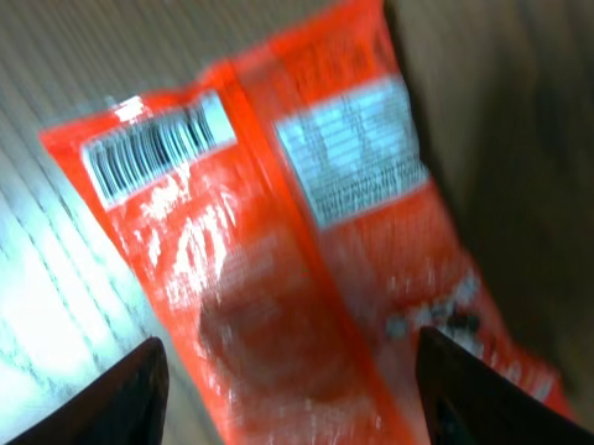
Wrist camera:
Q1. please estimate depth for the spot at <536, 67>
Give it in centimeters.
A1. 13.8 centimeters

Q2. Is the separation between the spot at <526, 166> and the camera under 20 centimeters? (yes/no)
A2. yes

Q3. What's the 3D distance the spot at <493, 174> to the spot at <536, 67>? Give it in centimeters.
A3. 3.9 centimeters

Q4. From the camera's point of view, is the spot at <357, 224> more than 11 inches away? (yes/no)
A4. no

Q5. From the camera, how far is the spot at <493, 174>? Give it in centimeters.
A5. 14.1 centimeters

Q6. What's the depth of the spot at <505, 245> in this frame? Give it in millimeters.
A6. 144 millimeters

